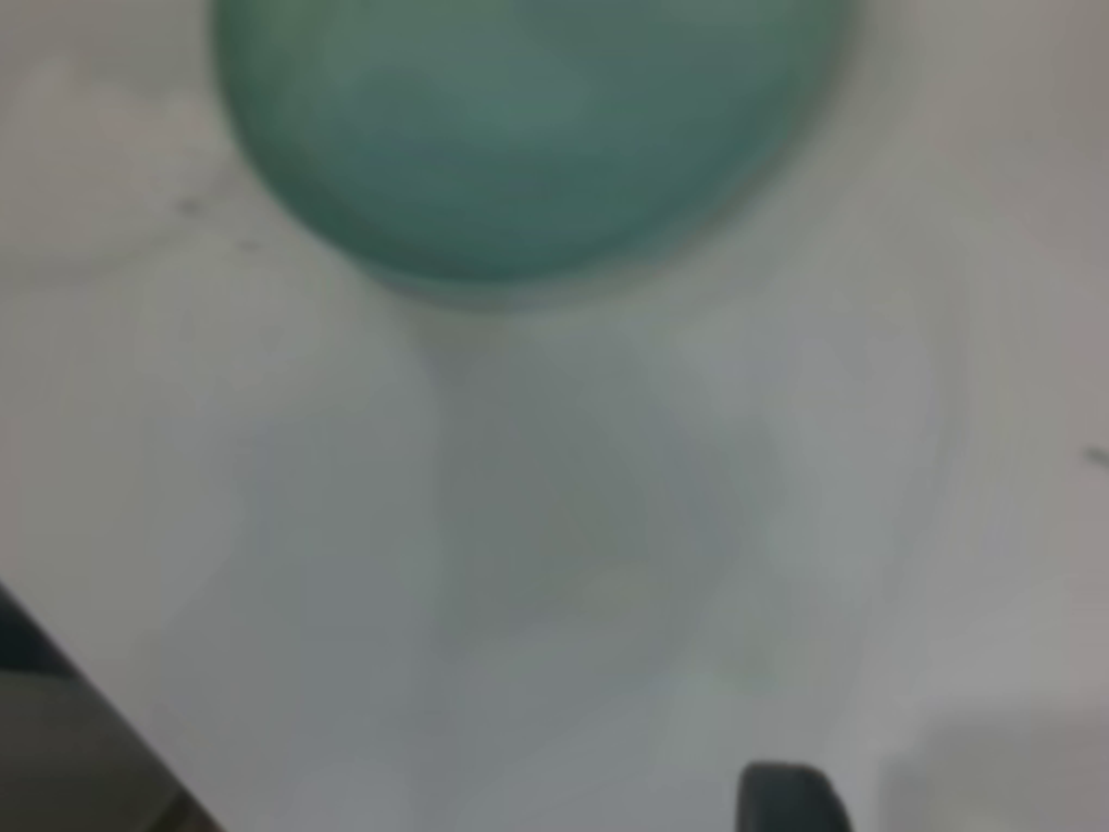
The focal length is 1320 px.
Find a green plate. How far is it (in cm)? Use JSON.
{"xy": [457, 140], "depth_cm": 41.8}
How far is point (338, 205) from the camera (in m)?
0.419
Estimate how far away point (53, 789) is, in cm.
111.9
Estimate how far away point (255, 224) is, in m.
0.438
